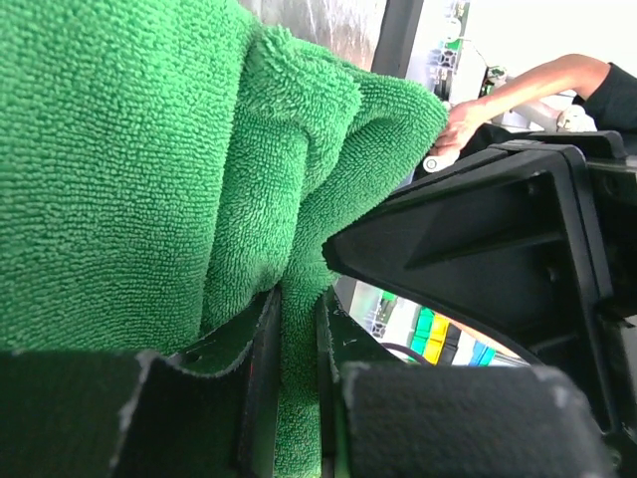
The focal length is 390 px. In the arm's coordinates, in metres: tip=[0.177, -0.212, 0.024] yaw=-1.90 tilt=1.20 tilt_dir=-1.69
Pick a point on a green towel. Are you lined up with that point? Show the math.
Green towel: pixel (189, 146)
Going straight down, the gripper lands at: (301, 287)
Gap right in the image ≈ -0.037 m
Gap up in the image ≈ 0.073 m
Image right, in the arm's axes = (cos(yaw), sin(yaw)) = (cos(-1.90), sin(-1.90)) = (-0.323, -0.946)
Image up, in the arm's axes = (-sin(yaw), cos(yaw)) = (0.946, -0.323)
Move = gap right * image right + gap up * image up = -0.037 * (-0.323, -0.946) + 0.073 * (0.946, -0.323) = (0.081, 0.011) m
Target = tip + move = (0.177, -0.212) + (0.081, 0.011) = (0.258, -0.201) m
Length of the move = sqrt(0.081^2 + 0.011^2) = 0.082 m
Lined up (within 0.02 m)? 0.082 >= 0.02, so no
